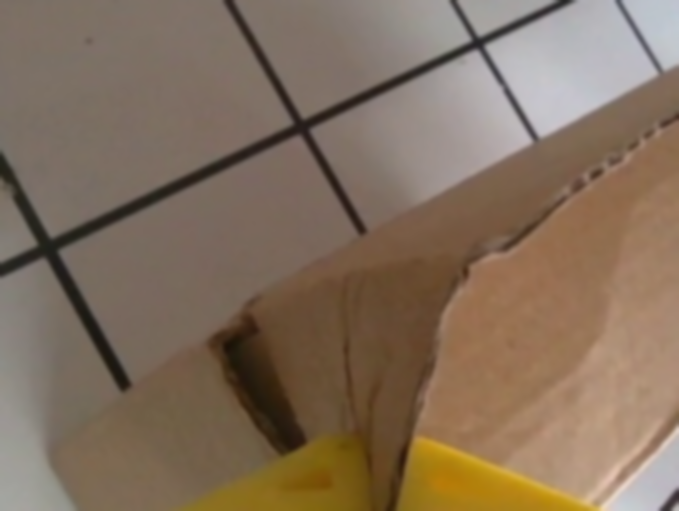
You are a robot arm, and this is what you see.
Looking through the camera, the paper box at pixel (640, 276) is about 146 mm away.
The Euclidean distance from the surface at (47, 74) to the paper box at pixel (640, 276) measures 199 mm.
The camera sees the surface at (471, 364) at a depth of 126 mm.
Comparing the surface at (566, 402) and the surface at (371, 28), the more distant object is the surface at (371, 28).
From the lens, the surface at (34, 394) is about 242 mm away.
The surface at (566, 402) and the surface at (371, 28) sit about 226 mm from each other.
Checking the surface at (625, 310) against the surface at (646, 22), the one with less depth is the surface at (625, 310).
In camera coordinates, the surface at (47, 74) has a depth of 265 mm.
